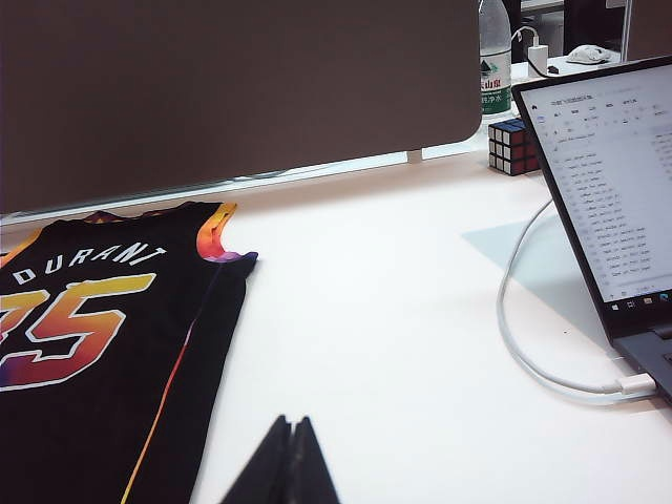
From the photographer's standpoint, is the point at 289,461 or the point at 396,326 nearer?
the point at 289,461

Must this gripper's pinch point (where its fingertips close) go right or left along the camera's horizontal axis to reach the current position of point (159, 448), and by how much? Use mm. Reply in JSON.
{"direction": "left", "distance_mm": 107}

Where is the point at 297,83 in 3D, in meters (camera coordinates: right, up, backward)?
(-0.061, 0.231, -0.663)

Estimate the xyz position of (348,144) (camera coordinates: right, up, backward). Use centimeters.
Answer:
(0.9, 15.8, -71.0)

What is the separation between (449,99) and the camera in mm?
675

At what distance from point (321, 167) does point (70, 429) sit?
1.729ft

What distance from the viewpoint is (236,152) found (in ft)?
2.358

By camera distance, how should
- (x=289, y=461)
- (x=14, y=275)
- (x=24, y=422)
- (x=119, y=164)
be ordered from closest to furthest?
(x=289, y=461)
(x=24, y=422)
(x=14, y=275)
(x=119, y=164)

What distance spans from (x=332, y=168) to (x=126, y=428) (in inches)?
20.45

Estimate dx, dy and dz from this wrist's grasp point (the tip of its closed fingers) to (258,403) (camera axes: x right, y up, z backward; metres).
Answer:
(-0.049, -0.069, -0.235)

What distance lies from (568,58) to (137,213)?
1194mm

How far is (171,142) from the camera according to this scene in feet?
2.335

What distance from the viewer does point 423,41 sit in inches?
24.98

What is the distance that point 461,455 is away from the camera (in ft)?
0.888

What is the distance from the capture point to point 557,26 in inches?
109.22

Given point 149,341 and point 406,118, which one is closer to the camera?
point 149,341

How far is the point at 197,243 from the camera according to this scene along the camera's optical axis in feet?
1.942

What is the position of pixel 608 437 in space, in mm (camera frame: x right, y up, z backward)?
(148, -104, -266)

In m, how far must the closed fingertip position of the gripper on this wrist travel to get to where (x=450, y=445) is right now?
0.210

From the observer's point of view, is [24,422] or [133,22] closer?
[24,422]

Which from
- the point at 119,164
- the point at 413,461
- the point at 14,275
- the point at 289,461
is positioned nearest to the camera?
the point at 289,461

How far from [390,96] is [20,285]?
0.525 m

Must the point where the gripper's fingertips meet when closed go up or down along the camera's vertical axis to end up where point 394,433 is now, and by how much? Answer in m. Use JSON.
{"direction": "down", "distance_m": 0.074}

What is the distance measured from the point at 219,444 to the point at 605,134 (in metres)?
0.343

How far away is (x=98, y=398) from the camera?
1.150 feet

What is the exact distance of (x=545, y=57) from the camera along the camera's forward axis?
1.018m

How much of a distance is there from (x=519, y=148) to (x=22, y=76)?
0.677 m
